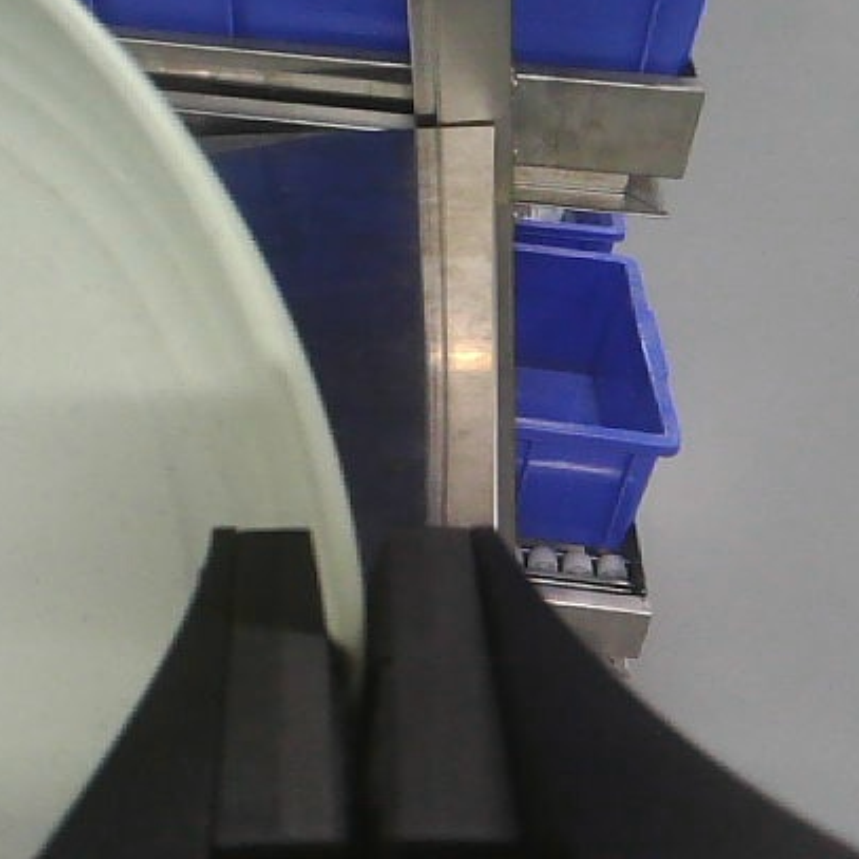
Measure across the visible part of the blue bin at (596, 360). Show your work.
Physical size ≈ 36.4 cm
Edges: (596, 253), (598, 547)
Size in pixels = sqrt((598 - 596)^2 + (547 - 253)^2) = 294 px
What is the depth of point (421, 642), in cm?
9.4
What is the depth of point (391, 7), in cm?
72.4
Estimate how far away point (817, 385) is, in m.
1.582
